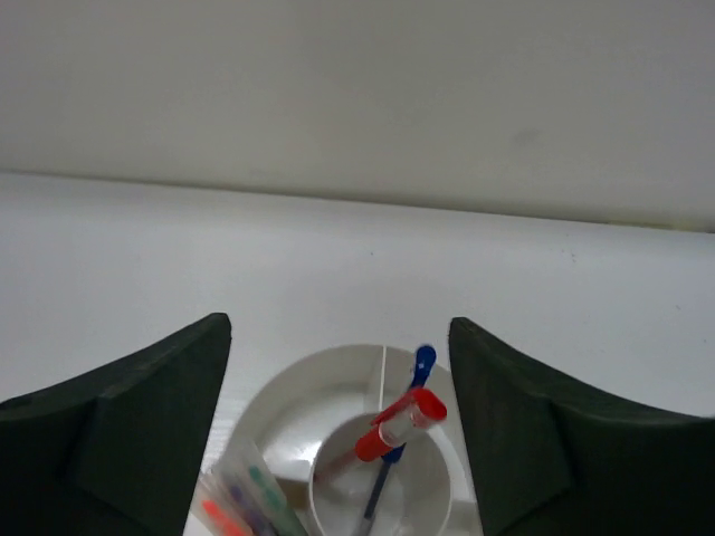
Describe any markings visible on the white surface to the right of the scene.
A few tiny dark specks are scattered on it.

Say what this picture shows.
A gripper's two dark fingers are positioned around a round white organizer holding pens and markers on a white surface.

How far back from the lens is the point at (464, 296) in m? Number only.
0.373

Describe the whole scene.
A round, pale organizer with a central cup and outer compartments sits on a white surface, near a plain, light-coloured wall or panel. A red-capped pen and a blue pen-like item stand in the central cup, and several clear-looking items with coloured parts, including orange, purple and green, lean at the lower left. Two dark gripper fingers reach in from the lower left and lower right.

